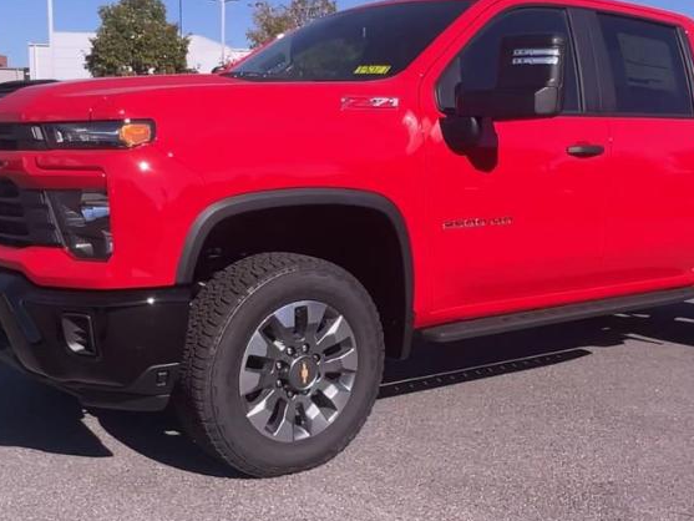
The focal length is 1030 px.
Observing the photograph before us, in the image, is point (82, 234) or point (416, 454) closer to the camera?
point (82, 234)

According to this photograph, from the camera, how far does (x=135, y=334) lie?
359 centimetres

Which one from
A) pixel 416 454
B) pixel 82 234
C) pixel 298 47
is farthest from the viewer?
pixel 298 47

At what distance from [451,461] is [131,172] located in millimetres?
1839

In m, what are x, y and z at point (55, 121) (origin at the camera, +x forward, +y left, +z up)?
(3.69, 1.03, 0.49)

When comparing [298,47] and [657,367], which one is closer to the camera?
[298,47]

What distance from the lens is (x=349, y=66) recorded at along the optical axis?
15.6 feet

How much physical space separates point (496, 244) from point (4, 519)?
7.71 feet

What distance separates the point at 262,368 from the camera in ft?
13.0

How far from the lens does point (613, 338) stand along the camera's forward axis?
7.10m

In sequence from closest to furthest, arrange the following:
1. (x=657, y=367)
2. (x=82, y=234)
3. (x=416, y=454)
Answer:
(x=82, y=234) < (x=416, y=454) < (x=657, y=367)

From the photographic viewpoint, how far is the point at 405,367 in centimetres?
589

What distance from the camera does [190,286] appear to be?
12.3 ft

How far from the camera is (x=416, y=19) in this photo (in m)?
4.88

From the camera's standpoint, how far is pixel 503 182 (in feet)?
15.0

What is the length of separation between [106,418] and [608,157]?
2.73 meters

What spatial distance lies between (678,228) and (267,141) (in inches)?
105

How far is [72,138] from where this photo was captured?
3.66m

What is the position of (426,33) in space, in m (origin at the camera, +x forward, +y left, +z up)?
(4.70, -0.36, 1.01)

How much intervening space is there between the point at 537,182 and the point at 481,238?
0.41m

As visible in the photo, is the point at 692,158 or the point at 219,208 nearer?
the point at 219,208

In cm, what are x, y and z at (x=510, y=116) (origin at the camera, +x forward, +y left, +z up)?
(421, -66, 58)

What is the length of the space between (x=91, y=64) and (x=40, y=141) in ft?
128
